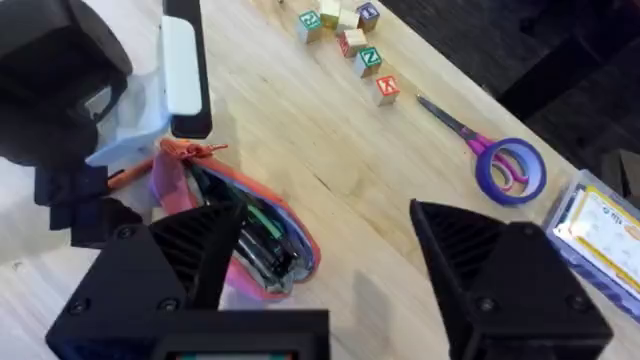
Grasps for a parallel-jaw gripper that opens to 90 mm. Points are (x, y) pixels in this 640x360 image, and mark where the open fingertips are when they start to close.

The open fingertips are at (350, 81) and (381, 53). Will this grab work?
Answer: Yes

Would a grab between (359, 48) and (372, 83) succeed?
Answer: No

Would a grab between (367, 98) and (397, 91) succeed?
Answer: Yes

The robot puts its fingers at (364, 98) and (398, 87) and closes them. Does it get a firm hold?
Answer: Yes

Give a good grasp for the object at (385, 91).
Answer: [[362, 103], [404, 93]]

